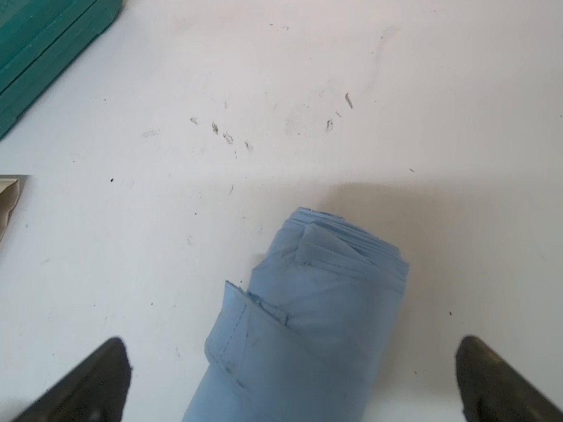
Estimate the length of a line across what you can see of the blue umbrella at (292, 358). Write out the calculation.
Real span: about 7.3 cm
Edges: (210, 330), (371, 386)
Span in the image = sqrt((371 - 210)^2 + (386 - 330)^2) = 170 px
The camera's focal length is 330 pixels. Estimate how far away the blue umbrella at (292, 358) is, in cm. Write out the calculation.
Depth = focal length * real span / span in the image = 330 * 7.3 / 170 = 14.2 cm
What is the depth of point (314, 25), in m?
0.283
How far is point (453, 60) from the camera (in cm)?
24.6
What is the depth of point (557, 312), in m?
0.167
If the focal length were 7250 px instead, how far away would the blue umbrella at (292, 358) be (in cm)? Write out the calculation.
Depth = focal length * real span / span in the image = 7250 * 7.3 / 170 = 311.3 cm
